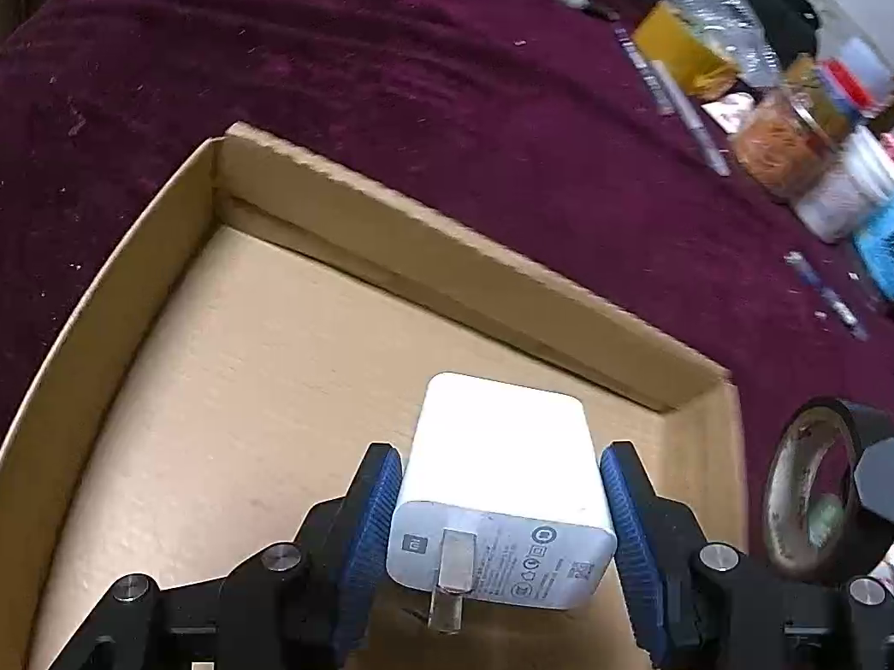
Going to the white charger after the yellow tape roll, would the gripper head left or right? Answer in JSON.

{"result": "left"}

Turned a quarter turn counterclockwise, would the white charger sit above the yellow tape roll in the picture? Answer in JSON.

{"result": "no"}

In the OpenGL convention, where the camera looks down the negative z axis, which object has the more negative z value, the white charger or the yellow tape roll? Answer in JSON.

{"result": "the yellow tape roll"}

If the photo were a map with north at the top, would the yellow tape roll be north of the white charger? Answer in JSON.

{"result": "yes"}

